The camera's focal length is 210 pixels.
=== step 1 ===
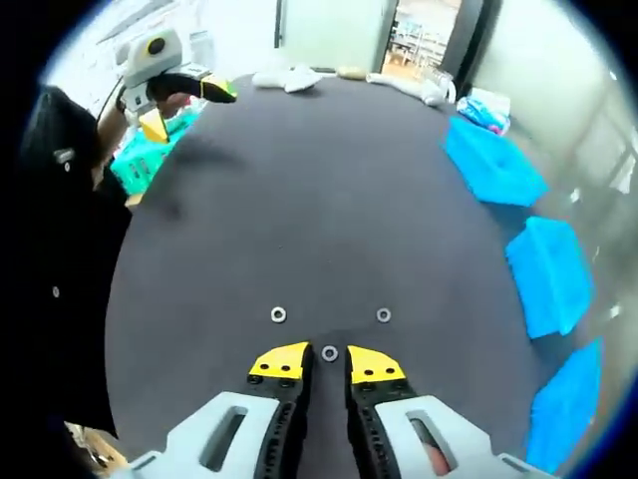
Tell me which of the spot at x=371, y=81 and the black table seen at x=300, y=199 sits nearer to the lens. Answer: The black table seen at x=300, y=199, it seems.
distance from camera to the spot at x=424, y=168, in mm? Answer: About 221 mm.
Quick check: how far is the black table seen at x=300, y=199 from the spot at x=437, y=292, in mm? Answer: Close to 136 mm.
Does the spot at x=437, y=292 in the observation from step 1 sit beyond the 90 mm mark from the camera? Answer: Yes.
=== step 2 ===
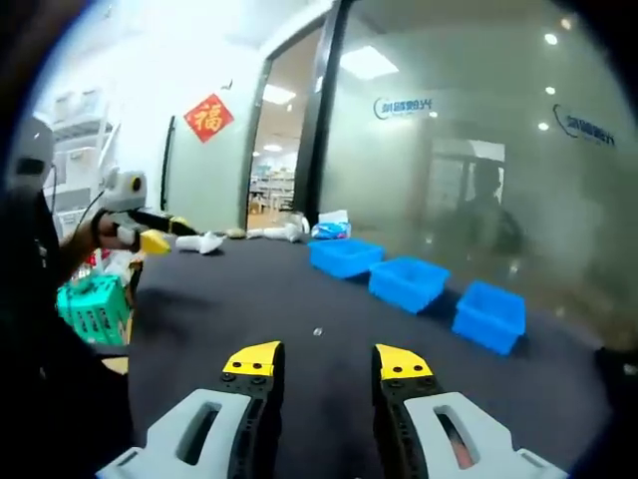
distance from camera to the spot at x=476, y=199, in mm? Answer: I'd estimate 464 mm.
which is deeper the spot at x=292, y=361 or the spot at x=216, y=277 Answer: The spot at x=216, y=277 sits farther back.
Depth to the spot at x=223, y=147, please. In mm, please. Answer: 1434 mm from the camera.
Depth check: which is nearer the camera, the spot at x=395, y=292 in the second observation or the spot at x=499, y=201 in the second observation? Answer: It's the spot at x=395, y=292 in the second observation.
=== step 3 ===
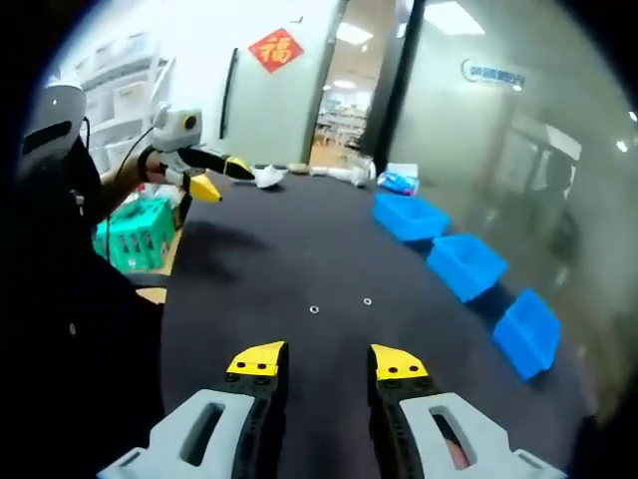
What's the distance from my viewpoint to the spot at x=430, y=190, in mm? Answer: That's 667 mm.
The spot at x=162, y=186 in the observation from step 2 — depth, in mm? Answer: That's 1211 mm.
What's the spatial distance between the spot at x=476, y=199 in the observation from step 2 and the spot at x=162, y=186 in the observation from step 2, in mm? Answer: About 1890 mm apart.
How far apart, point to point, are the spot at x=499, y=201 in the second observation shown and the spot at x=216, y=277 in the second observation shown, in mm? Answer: 692 mm or so.
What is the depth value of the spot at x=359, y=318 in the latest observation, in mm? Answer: Around 232 mm.
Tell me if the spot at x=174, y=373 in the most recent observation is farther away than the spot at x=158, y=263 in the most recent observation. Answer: No.
